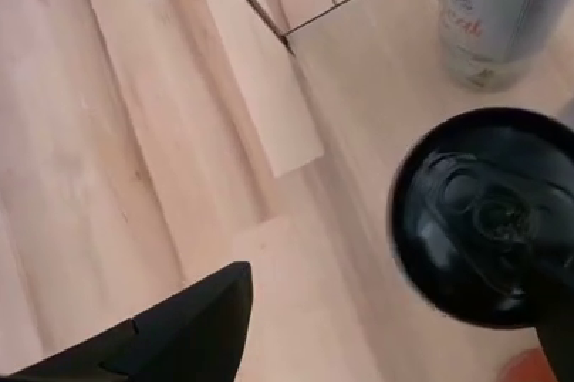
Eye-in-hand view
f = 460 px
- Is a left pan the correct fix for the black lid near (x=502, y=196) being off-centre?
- no
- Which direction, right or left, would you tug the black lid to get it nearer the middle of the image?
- left
